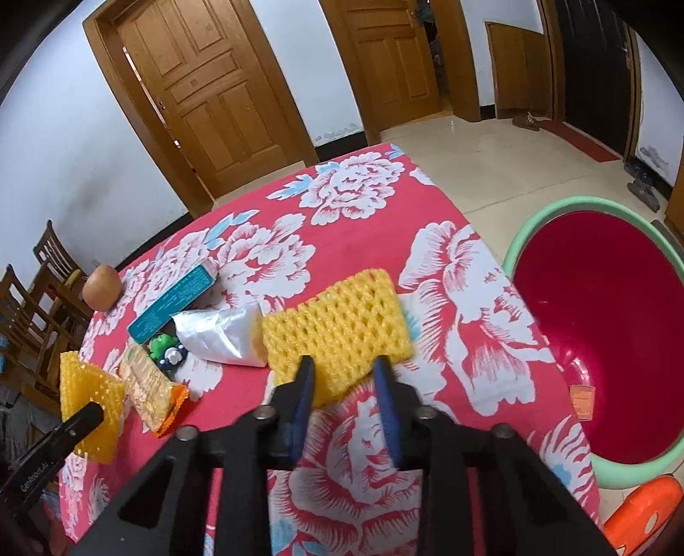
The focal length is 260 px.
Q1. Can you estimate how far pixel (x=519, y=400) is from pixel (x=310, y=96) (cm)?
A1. 173.3 cm

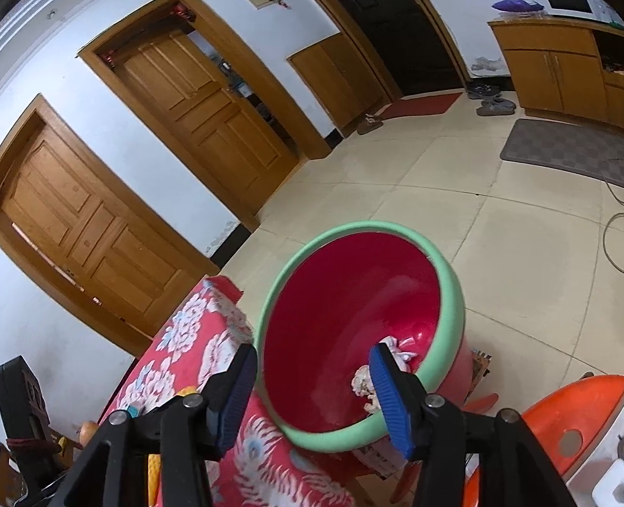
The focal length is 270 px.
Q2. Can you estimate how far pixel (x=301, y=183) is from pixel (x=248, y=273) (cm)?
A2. 87.5 cm

